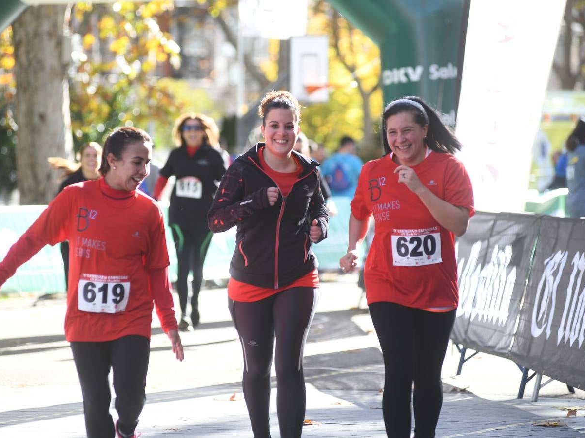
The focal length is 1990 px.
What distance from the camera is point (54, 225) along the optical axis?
359 inches

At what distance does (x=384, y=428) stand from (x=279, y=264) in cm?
228

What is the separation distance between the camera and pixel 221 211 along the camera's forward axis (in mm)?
9943

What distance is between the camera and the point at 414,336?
32.1 feet

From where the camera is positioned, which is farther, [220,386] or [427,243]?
[220,386]

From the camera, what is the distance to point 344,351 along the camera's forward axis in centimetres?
1763

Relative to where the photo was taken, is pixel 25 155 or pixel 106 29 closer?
pixel 25 155

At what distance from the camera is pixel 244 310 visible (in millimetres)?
9882

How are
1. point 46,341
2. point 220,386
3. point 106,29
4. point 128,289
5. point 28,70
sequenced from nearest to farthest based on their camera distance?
1. point 128,289
2. point 220,386
3. point 46,341
4. point 28,70
5. point 106,29

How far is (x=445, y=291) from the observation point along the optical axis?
31.7 feet

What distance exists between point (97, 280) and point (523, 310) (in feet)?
18.4

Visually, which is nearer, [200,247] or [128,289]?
[128,289]

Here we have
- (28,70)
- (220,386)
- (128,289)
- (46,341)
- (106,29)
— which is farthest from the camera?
(106,29)

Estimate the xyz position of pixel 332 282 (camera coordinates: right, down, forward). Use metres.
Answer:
(0.60, 0.94, 29.60)

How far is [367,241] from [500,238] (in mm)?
8392

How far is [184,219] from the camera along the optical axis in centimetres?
1921

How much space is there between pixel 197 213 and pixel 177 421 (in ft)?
23.4

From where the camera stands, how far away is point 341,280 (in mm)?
30364

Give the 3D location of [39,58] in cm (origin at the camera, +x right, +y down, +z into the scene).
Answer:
(-384, -245, 3024)

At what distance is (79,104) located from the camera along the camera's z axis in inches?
1896

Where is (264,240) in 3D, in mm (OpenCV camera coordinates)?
(-136, 105, 9835)

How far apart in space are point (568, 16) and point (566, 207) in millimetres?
38413

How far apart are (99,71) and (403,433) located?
38349mm
